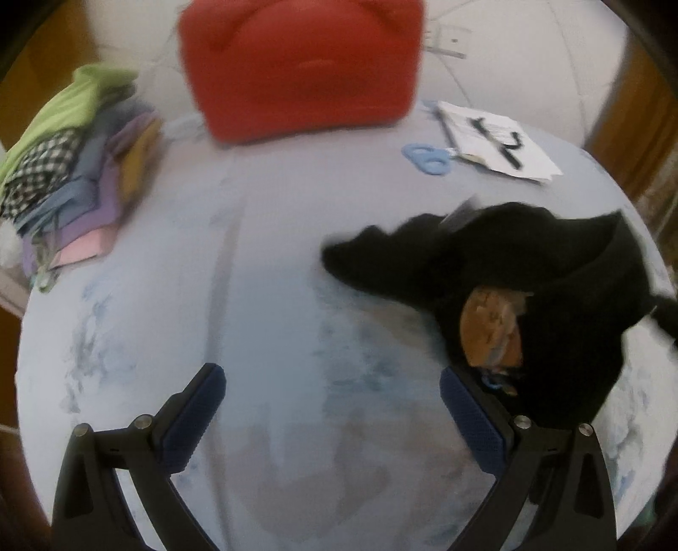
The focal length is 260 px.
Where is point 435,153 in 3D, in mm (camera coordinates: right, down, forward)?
(138, -185, 306)

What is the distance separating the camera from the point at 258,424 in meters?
0.173

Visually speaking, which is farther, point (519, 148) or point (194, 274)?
point (519, 148)

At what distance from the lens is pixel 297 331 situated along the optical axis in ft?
0.673

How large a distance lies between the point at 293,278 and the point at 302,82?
23.0 centimetres

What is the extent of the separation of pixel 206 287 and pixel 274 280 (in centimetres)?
6.7

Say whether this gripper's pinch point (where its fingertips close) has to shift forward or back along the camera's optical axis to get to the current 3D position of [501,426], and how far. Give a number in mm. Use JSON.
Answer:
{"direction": "back", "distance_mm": 68}

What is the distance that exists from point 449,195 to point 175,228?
1.052 feet

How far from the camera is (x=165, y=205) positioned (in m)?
0.276

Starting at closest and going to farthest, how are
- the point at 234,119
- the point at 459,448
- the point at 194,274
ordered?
1. the point at 459,448
2. the point at 194,274
3. the point at 234,119

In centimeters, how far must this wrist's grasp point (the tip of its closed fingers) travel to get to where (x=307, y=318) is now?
8.3

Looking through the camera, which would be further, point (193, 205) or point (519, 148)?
point (519, 148)

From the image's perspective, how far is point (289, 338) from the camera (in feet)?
0.665

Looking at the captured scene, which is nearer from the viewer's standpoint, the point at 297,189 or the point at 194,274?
the point at 194,274

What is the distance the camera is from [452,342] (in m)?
0.181

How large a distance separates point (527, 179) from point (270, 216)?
1.258ft

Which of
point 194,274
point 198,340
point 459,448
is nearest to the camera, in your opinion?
point 459,448

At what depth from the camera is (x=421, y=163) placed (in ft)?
0.972

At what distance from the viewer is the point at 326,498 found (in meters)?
0.148

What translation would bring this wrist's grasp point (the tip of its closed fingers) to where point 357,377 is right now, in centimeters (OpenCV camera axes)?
(1.7, 3.2, 5.9)

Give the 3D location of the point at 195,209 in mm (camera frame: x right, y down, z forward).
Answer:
(-164, -93, 268)

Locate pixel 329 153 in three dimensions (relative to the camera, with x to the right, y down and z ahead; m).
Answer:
(-0.007, -0.173, 0.304)

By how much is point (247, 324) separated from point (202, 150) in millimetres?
300

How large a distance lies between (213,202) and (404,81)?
0.290m

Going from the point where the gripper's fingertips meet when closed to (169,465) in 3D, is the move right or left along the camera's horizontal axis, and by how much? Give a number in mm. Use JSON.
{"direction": "left", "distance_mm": 51}

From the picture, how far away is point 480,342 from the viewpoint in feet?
0.507

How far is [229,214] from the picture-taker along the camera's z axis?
0.261 metres
